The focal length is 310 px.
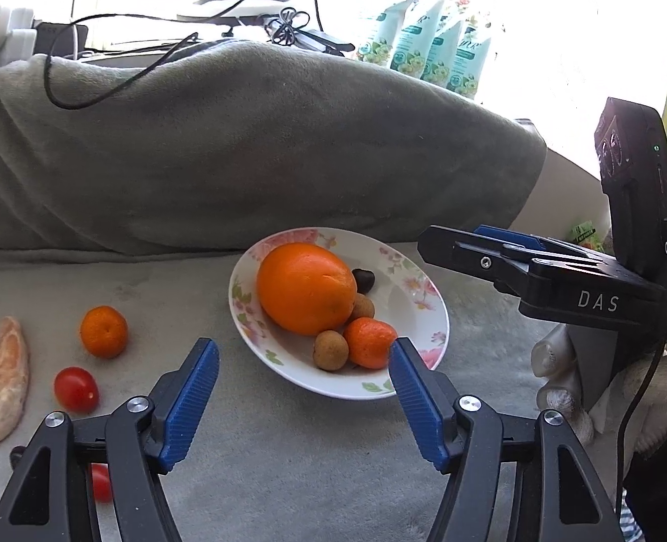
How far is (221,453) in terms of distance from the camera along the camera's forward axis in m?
0.152

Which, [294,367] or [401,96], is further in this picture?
[401,96]

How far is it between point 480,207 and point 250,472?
41.5cm

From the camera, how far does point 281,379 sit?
0.667 feet

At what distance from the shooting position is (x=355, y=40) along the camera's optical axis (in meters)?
0.379

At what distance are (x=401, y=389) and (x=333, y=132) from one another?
216 millimetres

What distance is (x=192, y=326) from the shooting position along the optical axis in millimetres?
216

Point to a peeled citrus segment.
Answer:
[5, 373]

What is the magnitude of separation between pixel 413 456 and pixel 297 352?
0.110 metres

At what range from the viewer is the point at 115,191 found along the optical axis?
0.663 feet

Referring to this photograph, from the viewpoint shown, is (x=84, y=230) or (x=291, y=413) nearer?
(x=291, y=413)

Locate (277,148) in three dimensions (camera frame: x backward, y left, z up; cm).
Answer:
(-22.9, 4.3, 9.8)

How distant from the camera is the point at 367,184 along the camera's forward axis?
0.307 metres

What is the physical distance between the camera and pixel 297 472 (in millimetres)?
155

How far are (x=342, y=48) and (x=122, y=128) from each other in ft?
0.702

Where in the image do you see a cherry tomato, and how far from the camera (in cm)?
[75, 389], 12.7 cm

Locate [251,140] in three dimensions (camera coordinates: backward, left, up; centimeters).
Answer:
(-21.5, 6.1, 10.0)

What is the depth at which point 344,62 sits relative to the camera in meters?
0.220

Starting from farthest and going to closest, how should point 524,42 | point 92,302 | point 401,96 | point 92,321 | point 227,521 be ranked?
point 524,42 → point 401,96 → point 92,302 → point 92,321 → point 227,521

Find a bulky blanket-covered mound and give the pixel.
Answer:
(230,150)
